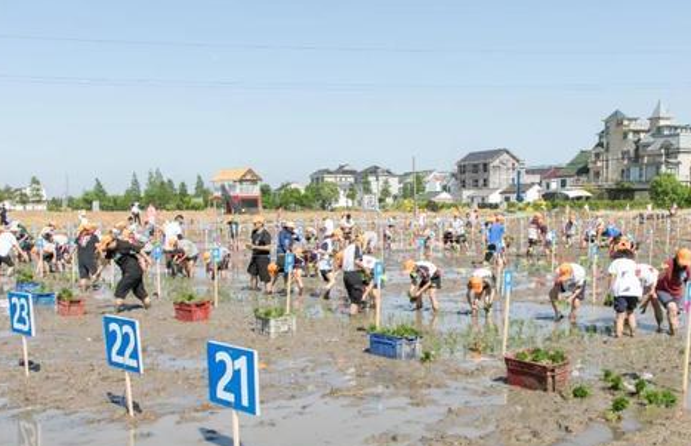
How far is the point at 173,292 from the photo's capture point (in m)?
18.6

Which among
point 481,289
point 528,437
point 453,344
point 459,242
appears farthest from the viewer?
point 459,242

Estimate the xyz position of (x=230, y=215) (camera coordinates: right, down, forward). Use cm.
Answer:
(-895, -58, 5707)

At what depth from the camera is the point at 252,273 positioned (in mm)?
18947

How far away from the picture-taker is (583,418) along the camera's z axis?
812cm

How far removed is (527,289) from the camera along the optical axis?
19.9 m

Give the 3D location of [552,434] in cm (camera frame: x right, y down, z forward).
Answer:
(217, 221, 767)

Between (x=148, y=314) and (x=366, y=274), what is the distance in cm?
453

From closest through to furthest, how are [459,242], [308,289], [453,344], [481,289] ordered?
[453,344], [481,289], [308,289], [459,242]

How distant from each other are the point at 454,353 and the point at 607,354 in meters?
2.35

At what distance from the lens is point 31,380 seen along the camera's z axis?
1003 centimetres

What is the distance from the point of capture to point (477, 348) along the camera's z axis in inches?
457

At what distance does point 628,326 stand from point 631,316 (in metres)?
0.56

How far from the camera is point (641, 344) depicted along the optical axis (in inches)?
472

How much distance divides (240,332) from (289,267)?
257 centimetres

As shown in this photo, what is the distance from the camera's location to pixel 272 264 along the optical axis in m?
18.4

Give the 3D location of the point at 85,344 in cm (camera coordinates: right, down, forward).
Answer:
(-434, 202, 1239)

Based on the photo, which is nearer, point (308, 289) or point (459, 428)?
point (459, 428)

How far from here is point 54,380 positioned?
10.0 metres

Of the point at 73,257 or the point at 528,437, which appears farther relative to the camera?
the point at 73,257

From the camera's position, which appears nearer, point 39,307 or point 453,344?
point 453,344

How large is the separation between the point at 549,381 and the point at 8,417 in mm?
6423

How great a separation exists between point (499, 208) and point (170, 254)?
5363cm
